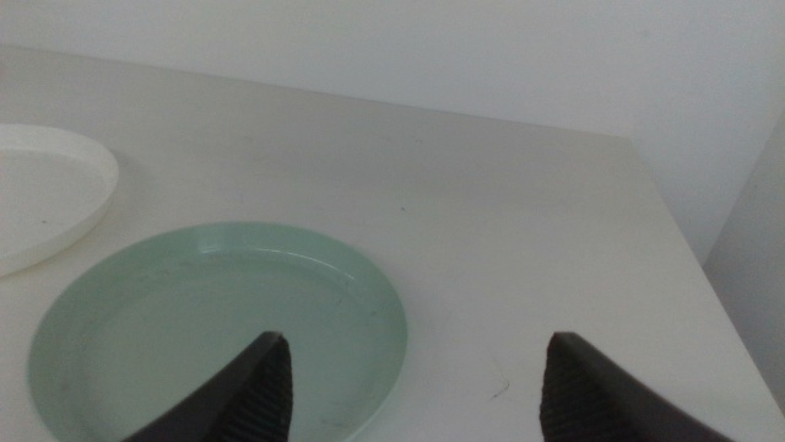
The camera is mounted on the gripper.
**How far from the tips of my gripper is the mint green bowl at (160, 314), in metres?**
I estimate 0.246 m.

